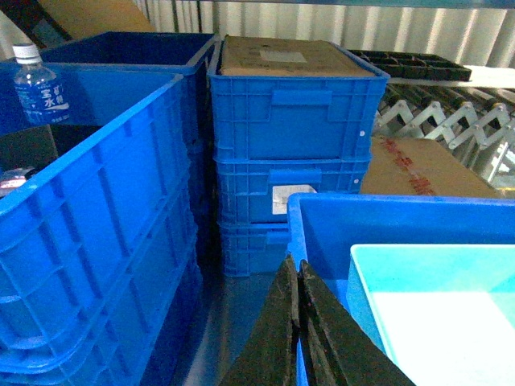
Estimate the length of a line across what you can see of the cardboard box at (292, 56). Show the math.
Real size ≈ 27.9 cm
Edge pixels: (222, 55), (349, 58)
Size in pixels = √((349 − 222)² + (58 − 55)²) = 127 px
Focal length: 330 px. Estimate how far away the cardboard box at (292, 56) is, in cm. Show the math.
Distance = focal length × real size ÷ size in pixels = 330 × 27.9 ÷ 127 = 72.5 cm
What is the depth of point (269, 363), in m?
0.06
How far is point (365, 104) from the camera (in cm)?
58.8
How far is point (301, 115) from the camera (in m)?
0.58
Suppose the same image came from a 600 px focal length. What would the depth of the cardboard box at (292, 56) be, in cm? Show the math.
Distance = focal length × real size ÷ size in pixels = 600 × 27.9 ÷ 127 = 131.8 cm
